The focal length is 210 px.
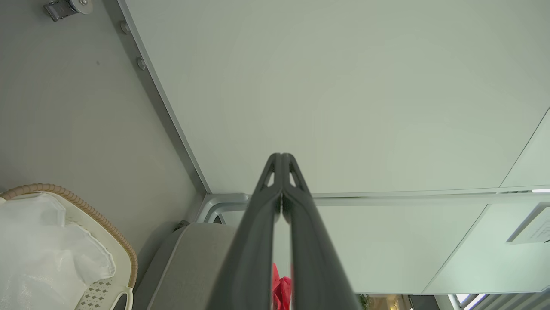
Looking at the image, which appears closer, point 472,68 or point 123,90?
point 472,68

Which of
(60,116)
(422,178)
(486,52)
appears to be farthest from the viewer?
(422,178)

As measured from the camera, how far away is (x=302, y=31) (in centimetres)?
53.8

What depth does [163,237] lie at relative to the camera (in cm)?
72.8

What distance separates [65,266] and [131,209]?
0.254 m

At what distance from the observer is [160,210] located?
72.3 cm

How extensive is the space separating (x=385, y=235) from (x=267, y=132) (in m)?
0.742

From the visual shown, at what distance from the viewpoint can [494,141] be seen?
2.096ft

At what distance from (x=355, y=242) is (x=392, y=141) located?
56.0 cm

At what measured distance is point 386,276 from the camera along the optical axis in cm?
116.2

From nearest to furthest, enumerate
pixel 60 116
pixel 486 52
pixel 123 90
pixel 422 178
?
pixel 60 116 < pixel 486 52 < pixel 123 90 < pixel 422 178

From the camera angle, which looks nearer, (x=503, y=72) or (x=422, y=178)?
(x=503, y=72)

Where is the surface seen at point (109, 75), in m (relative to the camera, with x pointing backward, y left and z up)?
(-0.566, 0.476, 0.251)

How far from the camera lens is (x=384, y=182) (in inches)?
31.40

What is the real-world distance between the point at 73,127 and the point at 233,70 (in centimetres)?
42.5

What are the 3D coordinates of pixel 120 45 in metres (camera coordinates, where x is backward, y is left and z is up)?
(-0.600, 0.475, 0.358)

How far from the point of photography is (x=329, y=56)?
0.566m

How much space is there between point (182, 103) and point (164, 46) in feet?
0.552

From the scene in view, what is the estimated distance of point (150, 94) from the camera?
0.708 metres

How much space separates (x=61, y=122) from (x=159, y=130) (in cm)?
32.5

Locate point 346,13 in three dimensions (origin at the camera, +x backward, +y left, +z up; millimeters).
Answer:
(-502, -174, 372)

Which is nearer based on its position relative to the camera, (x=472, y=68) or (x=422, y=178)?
(x=472, y=68)

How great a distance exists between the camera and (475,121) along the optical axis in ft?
2.011
